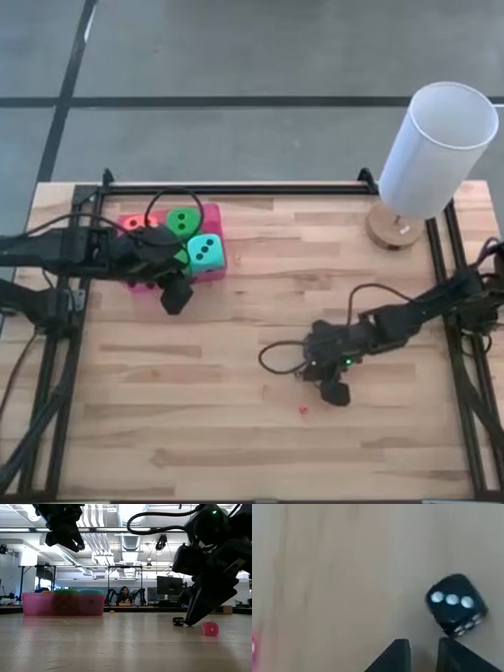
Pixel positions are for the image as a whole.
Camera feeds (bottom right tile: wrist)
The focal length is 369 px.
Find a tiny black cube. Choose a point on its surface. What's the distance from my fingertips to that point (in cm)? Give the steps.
Where the fingertips would meet: at (431, 659), depth ≈ 10.9 cm
Tiny black cube: at (457, 606), depth ≈ 10.3 cm
Ahead = object depth - fingertip depth = 10.3 - 10.9 = -0.6 cm
Right of the fingertips ≈ 0.7 cm
Down from the fingertips ≈ -1.6 cm
Distance = sqrt(ahead^2 + right^2 + down^2) = sqrt((-0.6)^2 + 0.7^2 + (-1.6)^2) = 1.8 cm
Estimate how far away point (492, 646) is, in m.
0.108
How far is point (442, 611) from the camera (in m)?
0.104
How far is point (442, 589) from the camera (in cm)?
10.5
